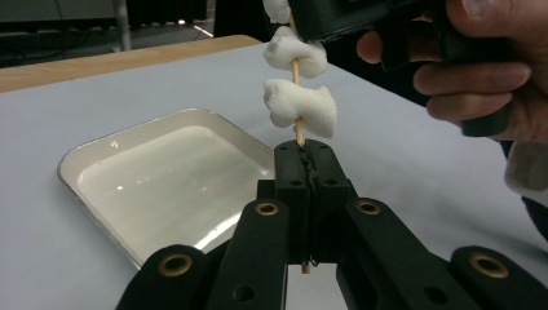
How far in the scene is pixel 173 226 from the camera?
0.207 m

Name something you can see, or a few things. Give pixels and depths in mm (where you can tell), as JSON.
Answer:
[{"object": "tray", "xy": [63, 169], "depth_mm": 206}, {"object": "wooden skewer", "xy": [297, 131]}]

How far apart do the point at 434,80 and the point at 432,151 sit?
0.241 meters

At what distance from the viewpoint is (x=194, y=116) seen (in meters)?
0.299

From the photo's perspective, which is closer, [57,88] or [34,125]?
[34,125]

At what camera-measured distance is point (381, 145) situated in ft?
1.172

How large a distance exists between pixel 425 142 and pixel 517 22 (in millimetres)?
276

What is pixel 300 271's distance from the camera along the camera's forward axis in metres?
0.202

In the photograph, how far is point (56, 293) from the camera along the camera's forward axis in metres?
0.160

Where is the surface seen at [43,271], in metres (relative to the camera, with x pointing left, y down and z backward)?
(0.138, 0.070, -0.167)

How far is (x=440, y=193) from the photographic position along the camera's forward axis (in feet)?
1.004

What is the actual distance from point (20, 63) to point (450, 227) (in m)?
1.910

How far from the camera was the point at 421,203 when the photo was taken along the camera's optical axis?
0.939 ft

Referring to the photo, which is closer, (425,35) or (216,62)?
(425,35)

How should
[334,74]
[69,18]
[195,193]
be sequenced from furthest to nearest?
[69,18] → [334,74] → [195,193]

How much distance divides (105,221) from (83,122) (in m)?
0.133

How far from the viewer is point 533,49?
14.2 cm

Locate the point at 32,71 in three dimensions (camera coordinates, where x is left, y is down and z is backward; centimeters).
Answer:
(30.6, -10.6, -35.3)
